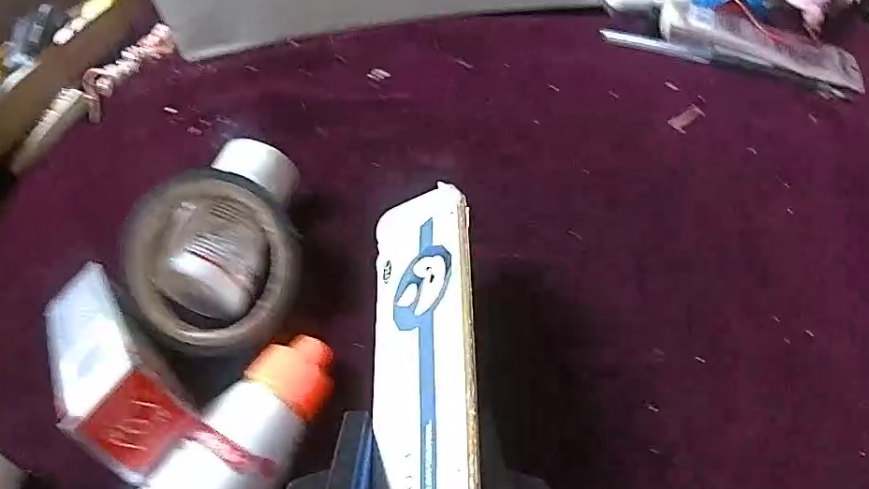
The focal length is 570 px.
Grasp planning: width of the orange cap @ [291, 373]? Answer: 22 mm.
The orange cap @ [291, 373] — depth? Answer: 153 mm.
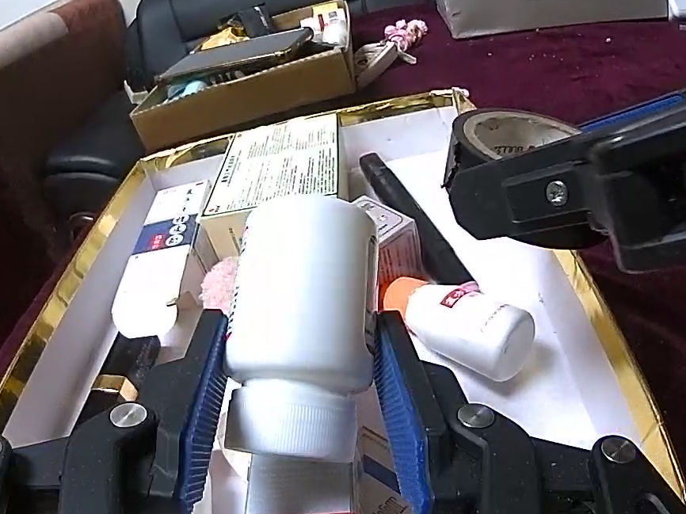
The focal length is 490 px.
Grasp planning: width of the white plastic bottle @ [306, 291]? Answer: 31 mm.
The white plastic bottle @ [306, 291] — depth? Answer: 101 mm.
